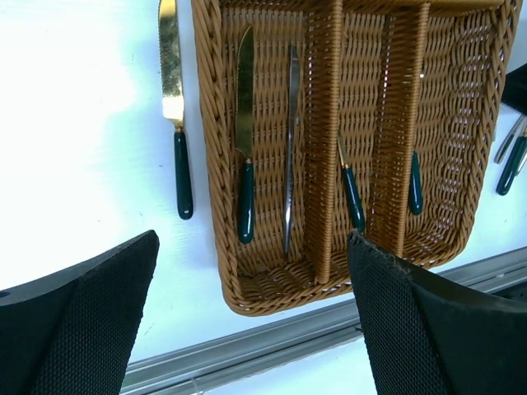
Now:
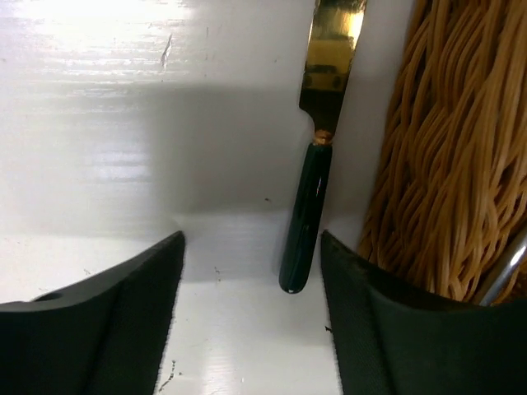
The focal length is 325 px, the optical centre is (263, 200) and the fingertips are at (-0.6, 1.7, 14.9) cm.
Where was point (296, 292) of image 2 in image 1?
[188, 218]
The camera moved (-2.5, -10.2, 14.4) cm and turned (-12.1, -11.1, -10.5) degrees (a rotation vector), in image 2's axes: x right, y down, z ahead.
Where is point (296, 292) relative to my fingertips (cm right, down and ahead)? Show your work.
Match in image 1: (188, 218)
Lens distortion: small
Corrected for the turn = (188, 218) rotated by (12.1, 11.1, 10.5) degrees = (256, 141)
Shift in y = 141 - 292 = -151 px
Pixels from centre = 141 - 200 = -59 px
Depth = (focal length * move down - pixels from centre * move ahead) / shift = (325 * (-10.2) - (-59) * 14.4) / (-151) = (-3315 - (-849.6)) / (-151) = -2465.4 / (-151) = 16.3 cm
Right of the camera = (x - centre x) * depth / focal length = (296 - 263) * 16.3 / 325 = 1.7 cm
Down from the camera = (y - centre y) * depth / focal length = (292 - 200) * 16.3 / 325 = 4.6 cm
Offset = (right, down, depth) - fingertips = (1.7, 4.6, 16.3) - (-0.6, 1.7, 14.9) = (2.3, 2.9, 1.4) cm
Would closing now pinch that exact spot? no
